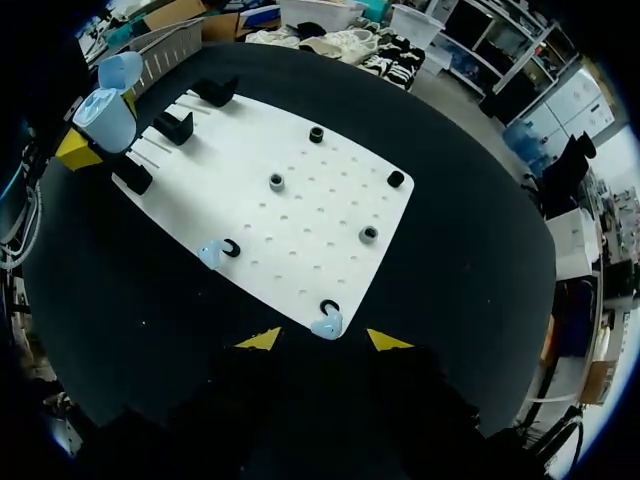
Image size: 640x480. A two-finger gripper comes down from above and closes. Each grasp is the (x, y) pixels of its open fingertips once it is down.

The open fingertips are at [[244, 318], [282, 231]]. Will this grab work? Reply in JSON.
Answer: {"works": false, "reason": "misses"}

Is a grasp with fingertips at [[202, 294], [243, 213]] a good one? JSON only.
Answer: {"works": true}

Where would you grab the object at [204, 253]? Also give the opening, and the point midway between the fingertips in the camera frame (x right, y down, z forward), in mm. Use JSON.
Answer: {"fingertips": [[211, 238], [244, 274]], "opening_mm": 36, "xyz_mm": [-67, 4, 134]}

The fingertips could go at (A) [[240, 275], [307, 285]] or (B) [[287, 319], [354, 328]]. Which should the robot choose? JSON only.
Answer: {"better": "B", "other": "misses"}

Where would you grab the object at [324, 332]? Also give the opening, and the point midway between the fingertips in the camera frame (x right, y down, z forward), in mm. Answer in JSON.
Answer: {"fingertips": [[295, 308], [350, 321]], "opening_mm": 38, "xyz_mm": [0, 43, 136]}

